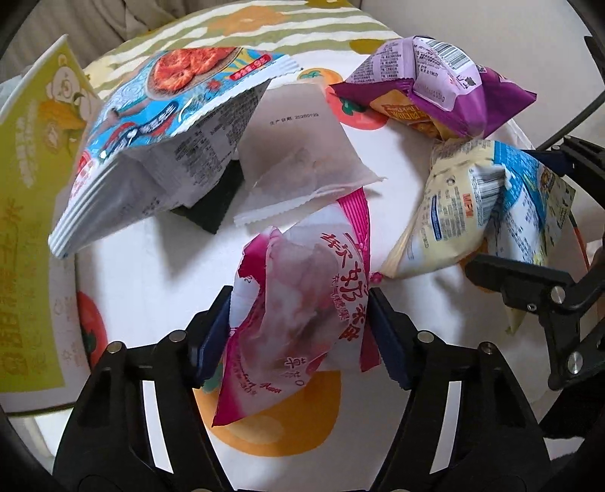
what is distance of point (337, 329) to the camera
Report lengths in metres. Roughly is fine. approximately 0.09 m
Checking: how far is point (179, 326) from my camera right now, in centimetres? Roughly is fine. approximately 11 cm
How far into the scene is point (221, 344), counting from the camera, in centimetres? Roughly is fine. approximately 8 cm
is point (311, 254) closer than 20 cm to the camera yes
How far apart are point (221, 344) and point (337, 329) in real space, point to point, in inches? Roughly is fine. approximately 2 in
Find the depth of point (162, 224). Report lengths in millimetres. approximately 130 mm
